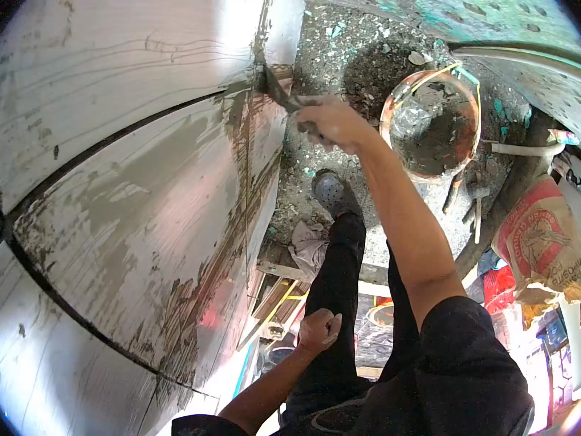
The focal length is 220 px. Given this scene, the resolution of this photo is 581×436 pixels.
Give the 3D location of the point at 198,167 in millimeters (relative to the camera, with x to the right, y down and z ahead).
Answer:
(-103, -56, 231)

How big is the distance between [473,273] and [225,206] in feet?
3.37

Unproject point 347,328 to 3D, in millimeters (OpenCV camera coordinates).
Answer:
(144, 278, 501)

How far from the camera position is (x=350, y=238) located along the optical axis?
2.284 ft

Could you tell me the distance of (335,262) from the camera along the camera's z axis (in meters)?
0.65

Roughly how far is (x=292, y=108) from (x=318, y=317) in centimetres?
40.2

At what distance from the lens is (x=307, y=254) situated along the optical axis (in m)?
0.88

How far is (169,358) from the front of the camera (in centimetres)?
21.3

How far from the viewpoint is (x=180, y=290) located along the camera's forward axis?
238 millimetres

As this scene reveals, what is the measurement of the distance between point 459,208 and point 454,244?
20.1 cm

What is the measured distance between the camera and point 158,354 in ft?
0.62

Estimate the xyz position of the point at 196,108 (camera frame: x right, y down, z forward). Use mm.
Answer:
(-93, -108, 188)

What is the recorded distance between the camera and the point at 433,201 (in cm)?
73.0

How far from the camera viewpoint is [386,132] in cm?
44.8

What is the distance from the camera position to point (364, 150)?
0.885 feet
